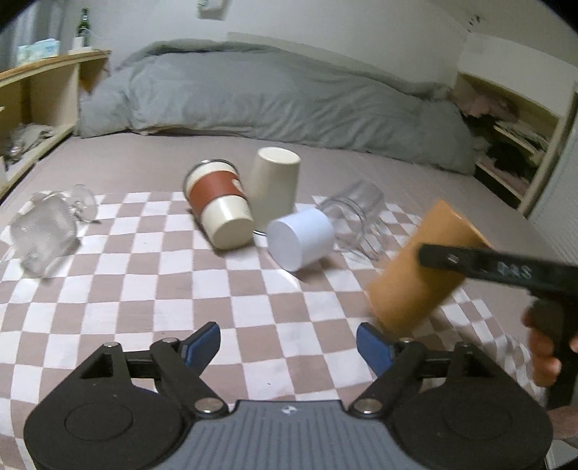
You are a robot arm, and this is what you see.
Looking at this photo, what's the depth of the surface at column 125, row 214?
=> 33.6 cm.
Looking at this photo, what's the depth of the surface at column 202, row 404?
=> 6.0 cm.
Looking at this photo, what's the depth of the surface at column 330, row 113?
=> 94.1 cm.
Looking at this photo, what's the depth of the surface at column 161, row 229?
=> 33.0 cm.
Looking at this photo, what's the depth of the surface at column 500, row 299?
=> 48.8 cm.
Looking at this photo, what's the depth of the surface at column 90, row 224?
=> 30.6 cm.
